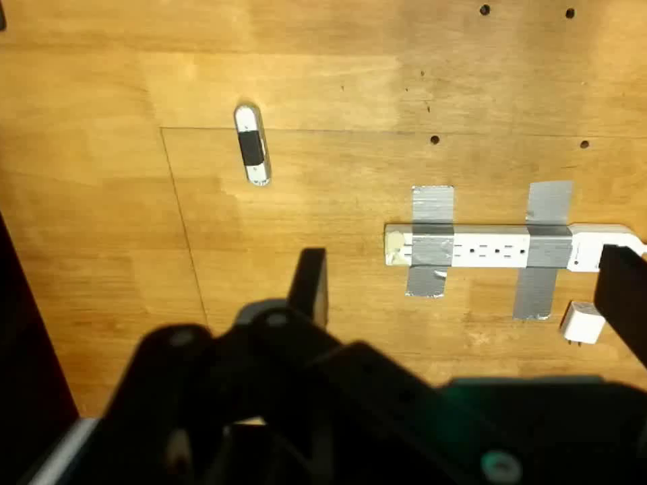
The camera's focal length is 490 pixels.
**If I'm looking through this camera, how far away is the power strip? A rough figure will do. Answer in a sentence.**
From the look of it, the power strip is 567 millimetres from the camera.

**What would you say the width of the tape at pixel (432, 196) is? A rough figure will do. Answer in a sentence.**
To grasp the tape at pixel (432, 196), the gripper must open about 46 millimetres.

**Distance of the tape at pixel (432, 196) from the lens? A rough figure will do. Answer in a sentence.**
The distance between the lens and the tape at pixel (432, 196) is 571 millimetres.

